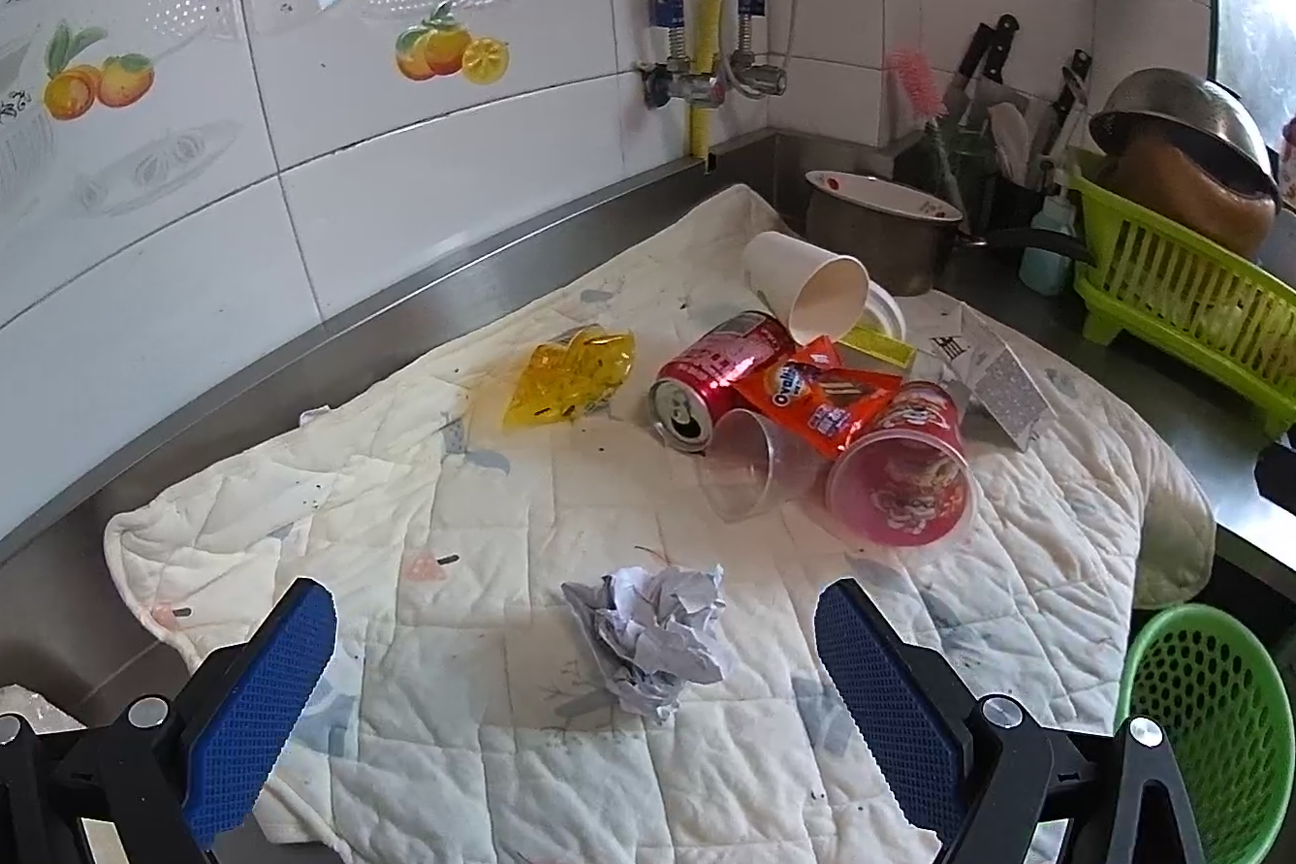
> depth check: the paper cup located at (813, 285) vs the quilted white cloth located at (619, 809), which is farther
paper cup
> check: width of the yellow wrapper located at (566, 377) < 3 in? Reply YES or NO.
YES
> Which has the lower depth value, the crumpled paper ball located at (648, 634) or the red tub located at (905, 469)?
crumpled paper ball
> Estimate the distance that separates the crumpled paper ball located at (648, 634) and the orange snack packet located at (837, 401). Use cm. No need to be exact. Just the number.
19
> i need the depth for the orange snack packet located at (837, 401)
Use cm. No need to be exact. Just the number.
35
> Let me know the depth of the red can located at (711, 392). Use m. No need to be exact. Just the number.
0.37
